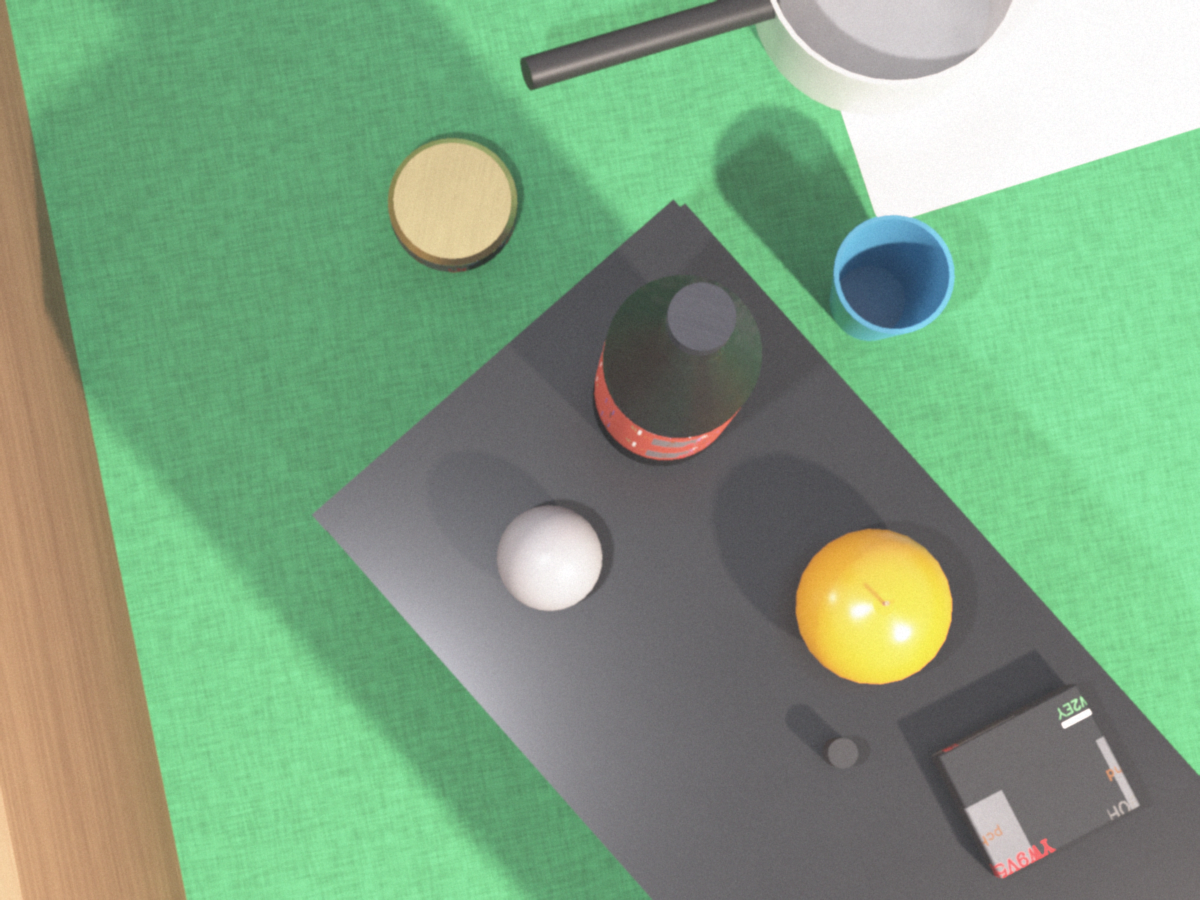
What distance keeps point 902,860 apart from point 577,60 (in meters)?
0.54

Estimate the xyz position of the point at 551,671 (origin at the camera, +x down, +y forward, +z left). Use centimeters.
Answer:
(12.2, 137.5, 2.7)

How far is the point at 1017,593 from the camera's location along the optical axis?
138.8 centimetres

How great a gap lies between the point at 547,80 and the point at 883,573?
0.43 meters

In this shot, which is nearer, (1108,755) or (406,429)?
(1108,755)

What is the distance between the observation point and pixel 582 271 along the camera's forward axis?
1676 millimetres

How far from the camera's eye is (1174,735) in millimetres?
1659

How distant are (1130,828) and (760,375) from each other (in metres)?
0.32

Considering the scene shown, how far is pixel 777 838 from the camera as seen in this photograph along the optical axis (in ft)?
4.50

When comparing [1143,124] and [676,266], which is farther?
[1143,124]

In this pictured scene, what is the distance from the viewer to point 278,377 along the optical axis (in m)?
1.66

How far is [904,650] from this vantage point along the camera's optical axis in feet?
4.31

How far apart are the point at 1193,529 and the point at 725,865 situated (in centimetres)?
48.1

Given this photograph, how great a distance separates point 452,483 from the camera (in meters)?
1.38

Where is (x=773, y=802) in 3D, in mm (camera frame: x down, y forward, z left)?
(193, 1372, -95)

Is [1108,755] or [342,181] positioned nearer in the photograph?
[1108,755]

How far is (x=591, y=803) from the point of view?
1369 millimetres
